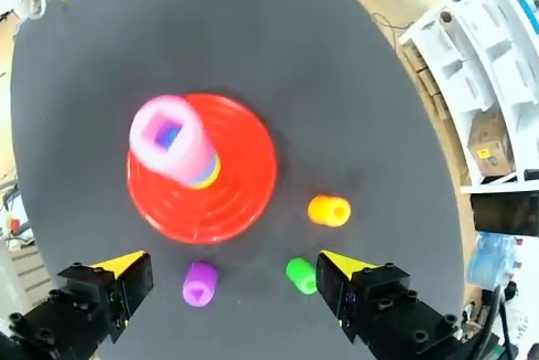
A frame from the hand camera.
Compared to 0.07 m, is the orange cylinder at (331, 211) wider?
No
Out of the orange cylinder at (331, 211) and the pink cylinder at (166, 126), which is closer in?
The pink cylinder
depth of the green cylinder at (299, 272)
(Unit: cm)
23.0 cm
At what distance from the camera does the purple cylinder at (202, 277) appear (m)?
0.214 m
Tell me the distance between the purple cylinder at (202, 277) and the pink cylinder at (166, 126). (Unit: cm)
16.5 cm
